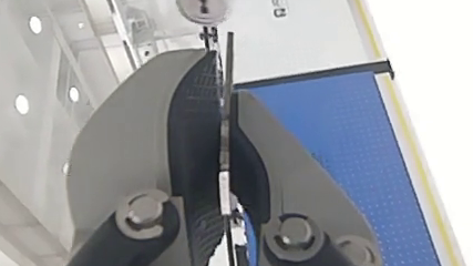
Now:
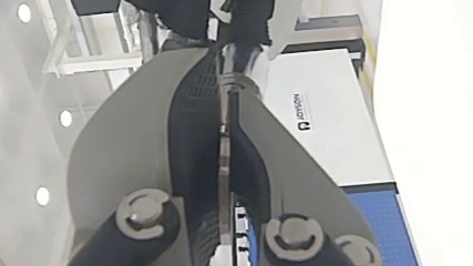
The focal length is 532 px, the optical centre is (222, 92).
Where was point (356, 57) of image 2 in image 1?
out of view
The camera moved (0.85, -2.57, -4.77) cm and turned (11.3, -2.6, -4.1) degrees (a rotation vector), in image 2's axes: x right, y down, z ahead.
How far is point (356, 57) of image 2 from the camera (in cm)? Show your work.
In image 1: out of view, so can't triangulate
Depth by eye ~ 383.2 cm
